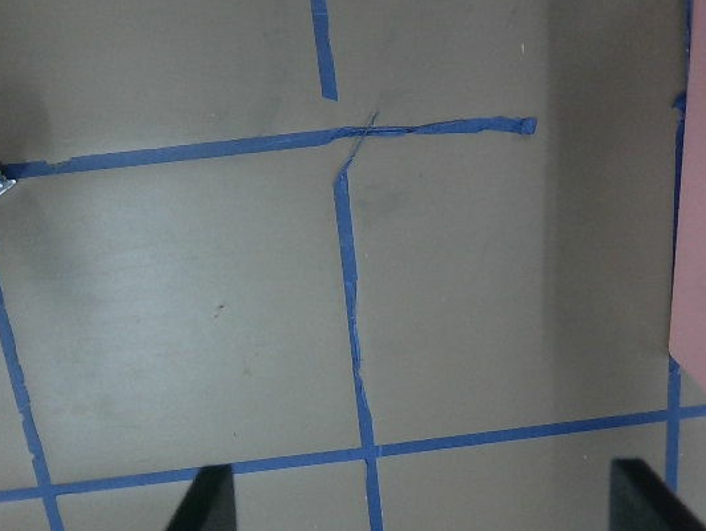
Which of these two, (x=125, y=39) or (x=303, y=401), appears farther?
(x=303, y=401)

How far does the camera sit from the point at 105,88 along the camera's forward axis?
15.59 inches

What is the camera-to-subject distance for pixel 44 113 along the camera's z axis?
1.309 feet

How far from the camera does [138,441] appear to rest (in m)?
0.462

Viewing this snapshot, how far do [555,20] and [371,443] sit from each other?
12.79 inches

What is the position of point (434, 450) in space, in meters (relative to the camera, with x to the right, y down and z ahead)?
(0.062, 0.141, 0.473)

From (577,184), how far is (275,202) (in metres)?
0.208

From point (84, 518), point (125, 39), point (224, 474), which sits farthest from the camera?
point (84, 518)

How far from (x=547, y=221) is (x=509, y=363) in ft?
0.358

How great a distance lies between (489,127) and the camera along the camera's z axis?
410mm

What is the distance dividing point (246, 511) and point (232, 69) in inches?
12.83

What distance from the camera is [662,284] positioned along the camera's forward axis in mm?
444

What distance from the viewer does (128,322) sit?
17.24 inches

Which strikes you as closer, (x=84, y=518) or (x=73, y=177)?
(x=73, y=177)

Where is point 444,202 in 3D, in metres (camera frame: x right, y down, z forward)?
(0.063, -0.043, 0.422)

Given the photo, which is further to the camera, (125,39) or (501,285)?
(501,285)

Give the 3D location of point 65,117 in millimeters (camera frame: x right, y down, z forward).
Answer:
(-185, -95, 400)

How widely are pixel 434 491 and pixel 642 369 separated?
0.606 ft

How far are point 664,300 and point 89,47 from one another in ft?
1.409

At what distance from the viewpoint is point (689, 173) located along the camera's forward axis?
0.409 meters

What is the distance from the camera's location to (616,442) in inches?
18.76

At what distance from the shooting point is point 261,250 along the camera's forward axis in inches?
16.82

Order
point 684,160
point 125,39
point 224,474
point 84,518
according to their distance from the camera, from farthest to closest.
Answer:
point 84,518 → point 684,160 → point 125,39 → point 224,474
